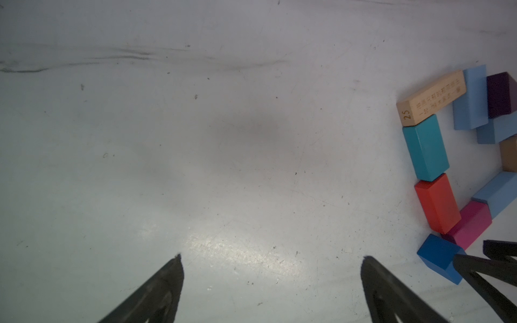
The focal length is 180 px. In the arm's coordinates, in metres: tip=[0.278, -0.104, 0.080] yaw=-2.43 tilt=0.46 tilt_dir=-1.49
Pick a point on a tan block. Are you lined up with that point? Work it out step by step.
Tan block: at (431, 97)
Where the gripper would land: (242, 215)
Offset right in the image ≈ 0.183 m
Offset up in the image ≈ 0.099 m
Image right, in the arm's axes = (cos(yaw), sin(yaw)) = (cos(-2.43), sin(-2.43)) = (-0.757, -0.653)
Image up, in the arm's axes = (-sin(yaw), cos(yaw)) = (0.653, -0.757)
Move = offset right · image right + offset up · image up = 0.183 · (-0.757, -0.653) + 0.099 · (0.653, -0.757) = (-0.074, -0.194) m
Goal = tip + move = (0.278, -0.104) + (-0.074, -0.194) = (0.204, -0.298) m
Distance to move = √((-0.074)² + (-0.194)²) = 0.208 m
Lined up (within 0.02 m)? 0.208 ≥ 0.02, so no
